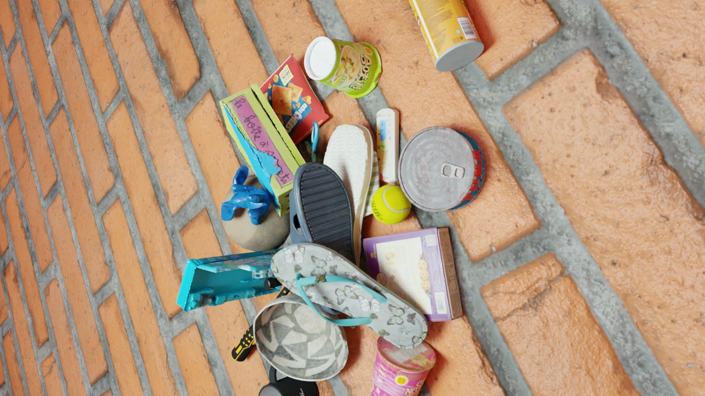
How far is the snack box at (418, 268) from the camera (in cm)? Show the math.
Opposite edges: (417, 230), (432, 321)
Physical span: about 15.0 cm
Apparent span = sqrt((432 - 417)^2 + (321 - 230)^2) = 92 px
Focal length: about 510 px
Distance from the camera = focal length * physical span / apparent span = 510 * 15.0 / 92 = 83.2 cm
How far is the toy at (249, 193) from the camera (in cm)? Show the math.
Opposite edges: (247, 167), (224, 221)
Physical span: about 10.7 cm
Apparent span = sqrt((247 - 224)^2 + (221 - 167)^2) = 59 px
Distance from the camera = focal length * physical span / apparent span = 510 * 10.7 / 59 = 92.5 cm
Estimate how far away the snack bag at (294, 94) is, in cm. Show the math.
Opposite edges: (271, 74), (309, 135)
Physical span: about 14.0 cm
Apparent span = sqrt((309 - 271)^2 + (135 - 74)^2) = 72 px
Distance from the camera = focal length * physical span / apparent span = 510 * 14.0 / 72 = 99.2 cm
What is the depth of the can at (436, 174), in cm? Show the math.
Opposite edges: (398, 169), (485, 169)
Physical span: about 13.5 cm
Apparent span = 485 - 398 = 87 px
Distance from the camera = focal length * physical span / apparent span = 510 * 13.5 / 87 = 79.1 cm
